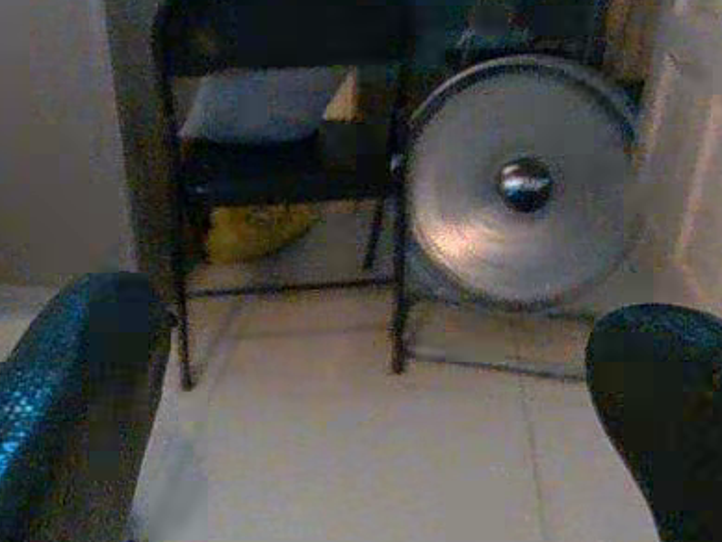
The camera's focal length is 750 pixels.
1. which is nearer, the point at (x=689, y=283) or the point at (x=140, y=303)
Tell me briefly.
Closer: the point at (x=140, y=303)
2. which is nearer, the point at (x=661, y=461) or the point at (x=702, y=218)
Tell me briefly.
Closer: the point at (x=661, y=461)
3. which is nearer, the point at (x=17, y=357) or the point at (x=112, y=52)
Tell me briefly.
Closer: the point at (x=17, y=357)
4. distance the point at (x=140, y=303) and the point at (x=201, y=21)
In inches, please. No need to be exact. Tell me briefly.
Straight line: 41 inches.
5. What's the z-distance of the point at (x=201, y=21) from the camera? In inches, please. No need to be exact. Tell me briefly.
The camera is 41 inches from the point at (x=201, y=21).
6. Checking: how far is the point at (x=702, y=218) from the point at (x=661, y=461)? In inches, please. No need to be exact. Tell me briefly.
Close to 54 inches.
